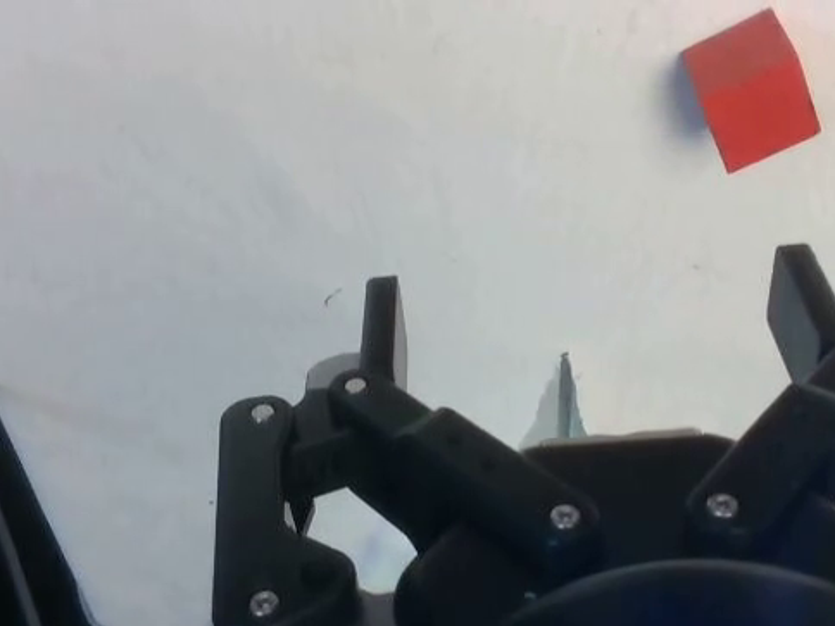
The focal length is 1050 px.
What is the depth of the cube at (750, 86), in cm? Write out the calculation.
Physical size ≈ 6.8 cm
Opposite edges: (726, 30), (779, 151)
Size in the image = √((779 - 726)² + (151 - 30)²) = 132 px
Depth = focal length · physical size / size in the image = 1050 · 6.8 / 132 = 54.1 cm
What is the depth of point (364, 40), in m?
0.537
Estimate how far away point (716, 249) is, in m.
0.634
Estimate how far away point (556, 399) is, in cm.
71.2
